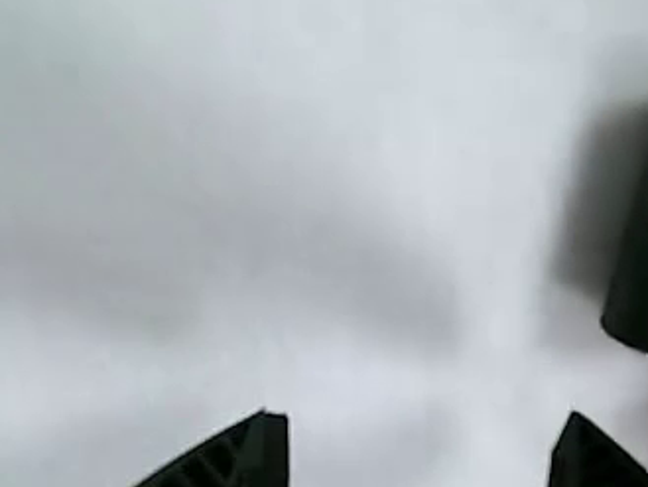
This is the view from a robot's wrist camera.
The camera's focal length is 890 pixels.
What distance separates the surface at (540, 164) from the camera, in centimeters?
13.4 cm from the camera.

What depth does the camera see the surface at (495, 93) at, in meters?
0.131 m from the camera.

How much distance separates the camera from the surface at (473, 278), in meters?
0.139 m, roughly.

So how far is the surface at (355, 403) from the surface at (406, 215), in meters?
Straight line: 0.033 m.

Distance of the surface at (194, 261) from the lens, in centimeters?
I'd estimate 14.0 cm.

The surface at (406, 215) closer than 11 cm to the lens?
Nope.

